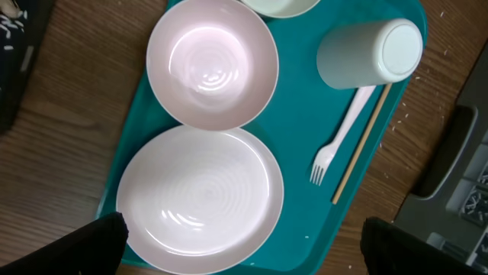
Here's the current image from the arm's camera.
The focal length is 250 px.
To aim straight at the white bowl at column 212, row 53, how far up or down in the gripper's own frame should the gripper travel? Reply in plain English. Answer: The gripper's vertical error to the white bowl at column 212, row 53, expressed in its own frame, is 3.9 centimeters up.
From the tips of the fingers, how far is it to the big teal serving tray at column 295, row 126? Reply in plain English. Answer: The Euclidean distance from the gripper fingertips to the big teal serving tray at column 295, row 126 is 22.8 centimeters.
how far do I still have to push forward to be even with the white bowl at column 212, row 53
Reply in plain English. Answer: The forward offset of the white bowl at column 212, row 53 from the gripper's fingertips along the gripper's axis is 19.8 centimeters.
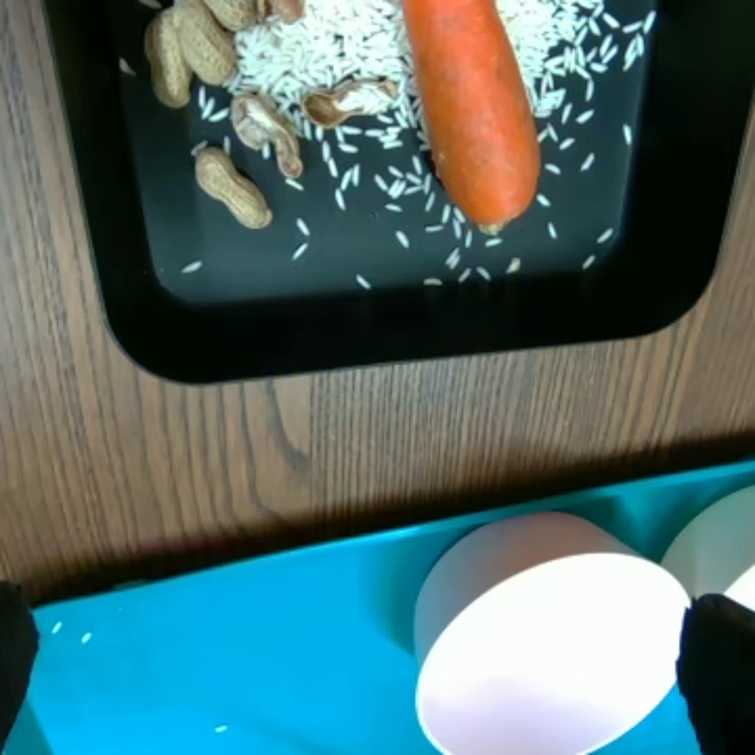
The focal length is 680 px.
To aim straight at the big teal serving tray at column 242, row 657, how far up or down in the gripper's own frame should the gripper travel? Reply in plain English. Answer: The gripper's vertical error to the big teal serving tray at column 242, row 657, expressed in its own frame, is 17.0 centimeters down.
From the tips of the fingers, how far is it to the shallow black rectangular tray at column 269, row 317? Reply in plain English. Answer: The Euclidean distance from the gripper fingertips to the shallow black rectangular tray at column 269, row 317 is 14.7 centimeters.
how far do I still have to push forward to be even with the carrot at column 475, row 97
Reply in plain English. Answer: The forward offset of the carrot at column 475, row 97 from the gripper's fingertips along the gripper's axis is 13.1 centimeters.
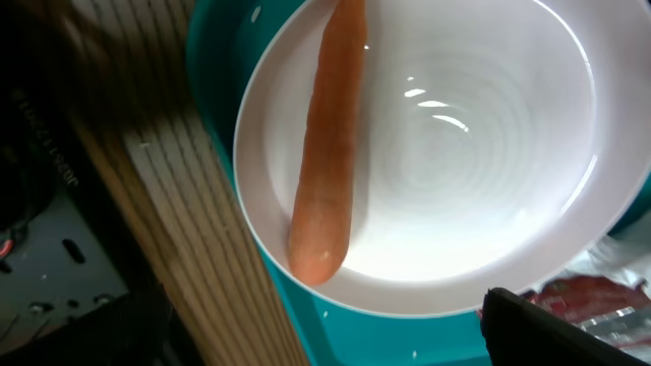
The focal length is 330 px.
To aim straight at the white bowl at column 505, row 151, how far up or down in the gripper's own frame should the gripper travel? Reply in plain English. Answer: The gripper's vertical error to the white bowl at column 505, row 151, expressed in its own frame, is 1.4 centimeters up.
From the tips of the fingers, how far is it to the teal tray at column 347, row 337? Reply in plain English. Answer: The Euclidean distance from the gripper fingertips to the teal tray at column 347, row 337 is 16.5 centimeters.
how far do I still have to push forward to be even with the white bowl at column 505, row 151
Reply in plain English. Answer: The forward offset of the white bowl at column 505, row 151 from the gripper's fingertips along the gripper's axis is 8.4 centimeters.
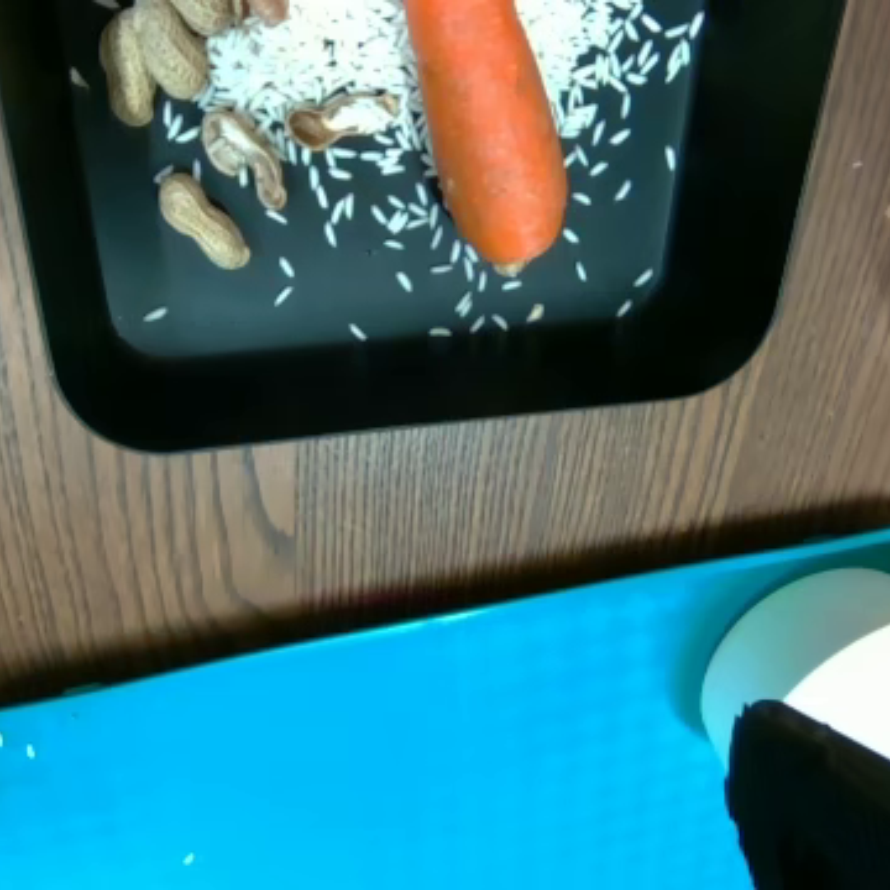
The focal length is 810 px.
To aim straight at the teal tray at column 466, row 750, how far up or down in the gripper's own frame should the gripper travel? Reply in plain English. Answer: The gripper's vertical error to the teal tray at column 466, row 750, expressed in its own frame, is 17.9 centimeters down.
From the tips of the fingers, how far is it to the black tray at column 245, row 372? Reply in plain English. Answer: The Euclidean distance from the gripper fingertips to the black tray at column 245, row 372 is 14.8 centimeters.
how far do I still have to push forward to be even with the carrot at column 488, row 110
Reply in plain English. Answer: The forward offset of the carrot at column 488, row 110 from the gripper's fingertips along the gripper's axis is 13.2 centimeters.
